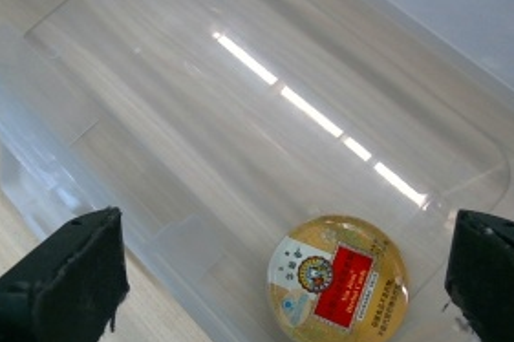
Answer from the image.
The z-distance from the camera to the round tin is 195 mm.
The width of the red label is 15 mm.
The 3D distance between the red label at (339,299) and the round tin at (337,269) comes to 14 mm.
